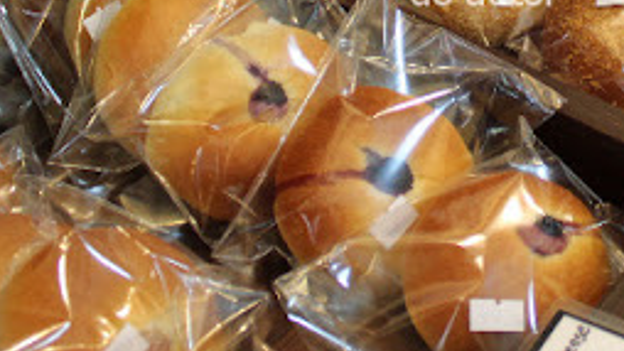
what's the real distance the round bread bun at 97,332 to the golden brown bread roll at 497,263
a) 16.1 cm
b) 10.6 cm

a

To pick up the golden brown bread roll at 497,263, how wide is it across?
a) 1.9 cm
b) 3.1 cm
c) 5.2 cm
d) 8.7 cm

d

